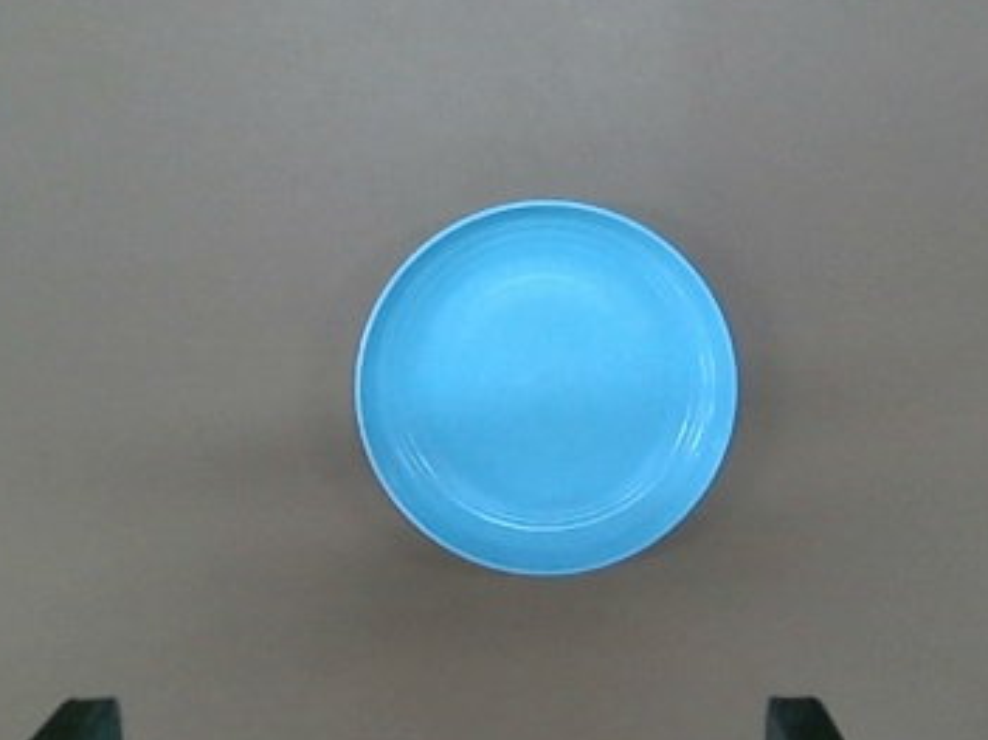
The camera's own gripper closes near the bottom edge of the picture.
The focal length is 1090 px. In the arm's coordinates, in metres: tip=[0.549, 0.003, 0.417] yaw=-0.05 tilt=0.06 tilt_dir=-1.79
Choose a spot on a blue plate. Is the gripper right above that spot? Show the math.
Blue plate: pixel (547, 370)
Spot straight below the gripper: (504, 309)
Gap right in the image ≈ 0.022 m
Gap up in the image ≈ -0.033 m
Image right, in the arm's axes = (cos(yaw), sin(yaw)) = (cos(-0.05), sin(-0.05)) = (0.999, -0.050)
Image up, in the arm's axes = (-sin(yaw), cos(yaw)) = (0.050, 0.999)
Move = gap right × image right + gap up × image up = 0.022 × (0.999, -0.050) + (-0.033) × (0.050, 0.999) = (0.020, -0.034) m
Target = tip + move = (0.549, 0.003) + (0.020, -0.034) = (0.569, -0.031) m
Distance to move = √(0.020² + (-0.034)²) = 0.039 m
Lined up (within 0.02 m)? 0.039 ≥ 0.02, so no
